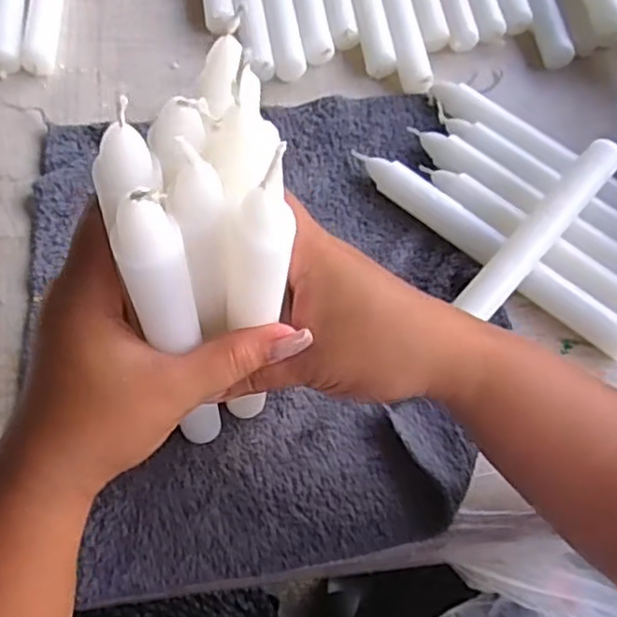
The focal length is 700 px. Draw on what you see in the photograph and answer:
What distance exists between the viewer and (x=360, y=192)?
18.42 inches

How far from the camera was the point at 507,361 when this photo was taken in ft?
0.952

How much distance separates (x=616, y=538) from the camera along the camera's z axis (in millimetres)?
296

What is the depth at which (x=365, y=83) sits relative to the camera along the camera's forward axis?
0.528 m

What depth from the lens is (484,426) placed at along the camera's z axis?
0.976ft

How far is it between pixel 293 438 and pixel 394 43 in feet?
1.017

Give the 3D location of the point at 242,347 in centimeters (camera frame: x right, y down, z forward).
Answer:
(-2.6, 1.6, 27.1)

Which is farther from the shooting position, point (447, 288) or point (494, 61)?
point (494, 61)

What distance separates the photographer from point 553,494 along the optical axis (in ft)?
1.001

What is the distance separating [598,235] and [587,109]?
0.456 ft

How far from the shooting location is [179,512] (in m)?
0.355

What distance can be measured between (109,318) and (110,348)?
0.040 ft

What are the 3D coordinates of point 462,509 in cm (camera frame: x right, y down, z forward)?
(8.4, 11.2, 37.5)

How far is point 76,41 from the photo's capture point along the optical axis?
52.5cm

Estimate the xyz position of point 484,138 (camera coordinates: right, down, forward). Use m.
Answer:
(0.118, -0.111, 0.480)

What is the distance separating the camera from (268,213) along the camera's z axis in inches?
8.49

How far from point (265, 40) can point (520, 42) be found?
0.650 feet

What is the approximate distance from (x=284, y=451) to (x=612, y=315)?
210mm

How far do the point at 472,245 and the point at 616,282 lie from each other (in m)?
0.088
